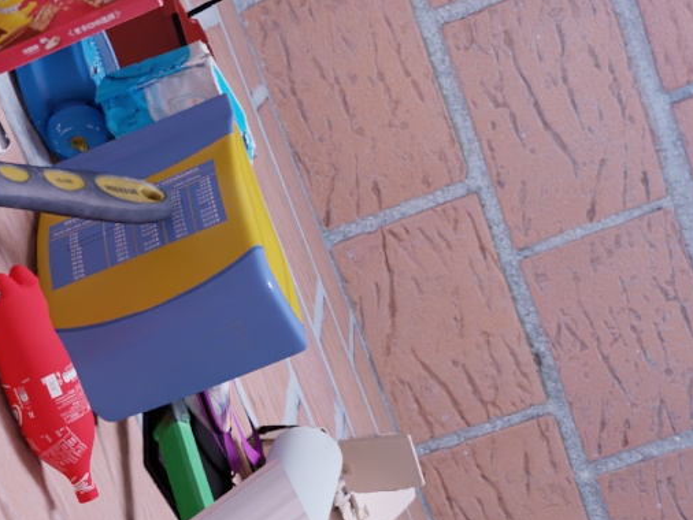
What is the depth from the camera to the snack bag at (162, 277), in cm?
86.3
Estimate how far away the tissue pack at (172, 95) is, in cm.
96.8
